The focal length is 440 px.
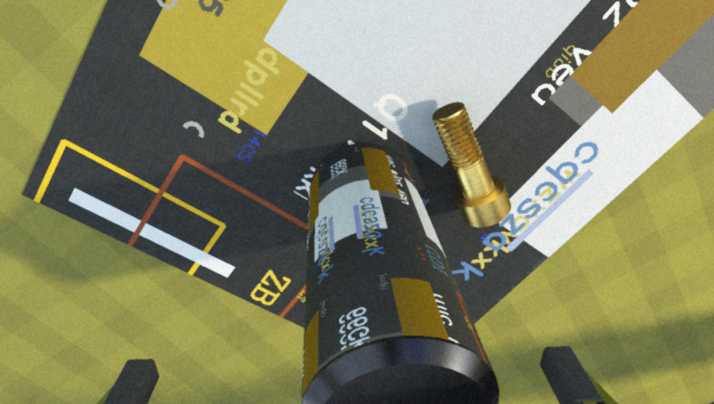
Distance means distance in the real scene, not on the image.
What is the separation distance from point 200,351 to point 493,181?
20.9 centimetres

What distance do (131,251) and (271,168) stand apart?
9.5 cm

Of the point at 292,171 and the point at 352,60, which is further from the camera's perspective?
the point at 292,171

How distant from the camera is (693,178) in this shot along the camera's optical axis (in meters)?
0.24

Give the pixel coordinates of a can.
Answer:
(384, 301)

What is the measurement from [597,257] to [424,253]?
0.18 metres

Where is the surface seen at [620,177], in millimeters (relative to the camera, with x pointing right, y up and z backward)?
(142, 13, -240)

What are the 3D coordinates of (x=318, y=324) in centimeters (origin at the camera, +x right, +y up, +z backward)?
(-1.1, -3.4, -12.3)

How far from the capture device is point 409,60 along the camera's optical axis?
20.1cm

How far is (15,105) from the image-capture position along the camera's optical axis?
0.651 ft

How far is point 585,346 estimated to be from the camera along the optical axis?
30.6cm

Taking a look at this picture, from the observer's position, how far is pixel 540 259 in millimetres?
263

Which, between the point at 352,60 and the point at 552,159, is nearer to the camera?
the point at 352,60

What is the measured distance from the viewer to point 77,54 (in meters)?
0.19

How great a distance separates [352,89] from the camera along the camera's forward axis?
0.673 feet

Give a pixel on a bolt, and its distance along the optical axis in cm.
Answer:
(470, 169), 20.8 cm

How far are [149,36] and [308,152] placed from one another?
0.281 feet

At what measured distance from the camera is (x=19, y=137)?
0.21 metres
